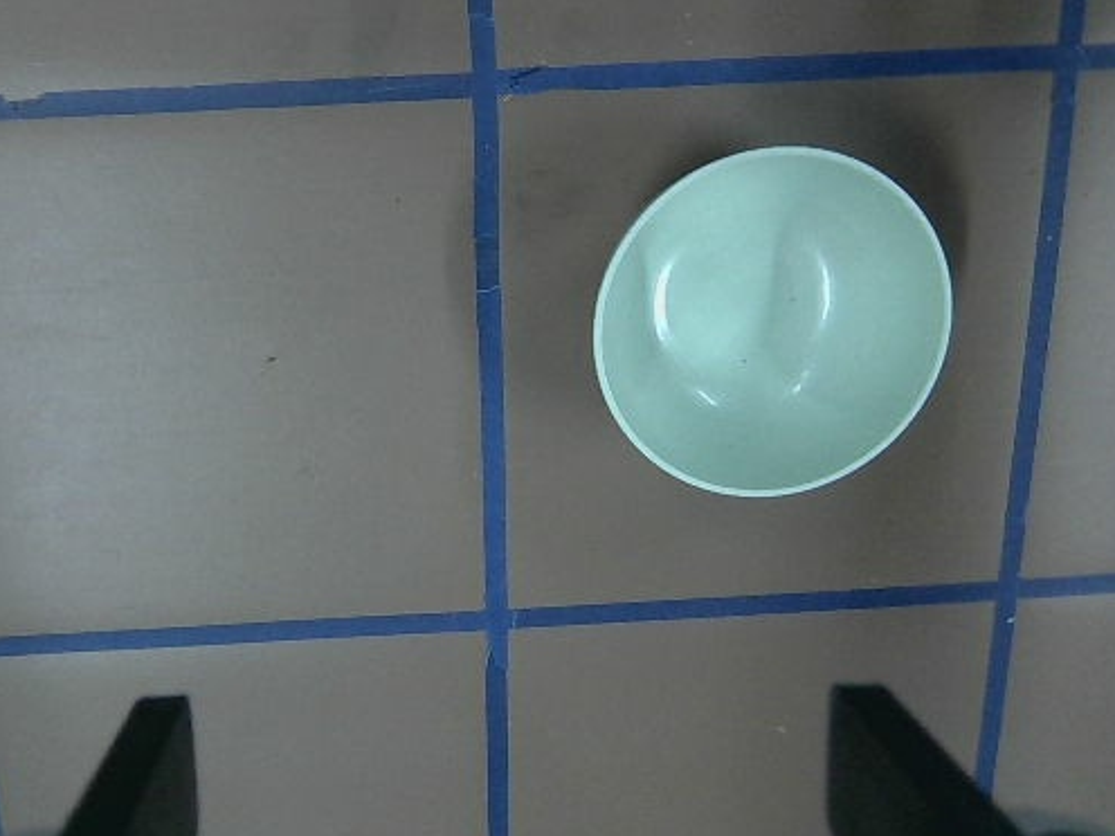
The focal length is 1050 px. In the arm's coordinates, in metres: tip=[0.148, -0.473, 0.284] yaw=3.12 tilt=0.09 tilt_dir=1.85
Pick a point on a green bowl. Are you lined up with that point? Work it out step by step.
Green bowl: at (774, 315)
Where the gripper would land: (438, 341)
Error right in the picture ≈ 0.142 m
Error up in the picture ≈ 0.008 m
Picture right, in the arm's axes = (cos(yaw), sin(yaw)) = (cos(3.12), sin(3.12)) = (-1.000, 0.022)
Picture up, in the arm's axes = (-sin(yaw), cos(yaw)) = (-0.022, -1.000)
Move = error right * picture right + error up * picture up = 0.142 * (-1.000, 0.022) + 0.008 * (-0.022, -1.000) = (-0.142, -0.005) m
Target = tip + move = (0.148, -0.473) + (-0.142, -0.005) = (0.006, -0.478) m
Length of the move = sqrt((-0.142)^2 + (-0.005)^2) = 0.142 m
Lined up (within 0.02 m)? 0.142 >= 0.02, so no
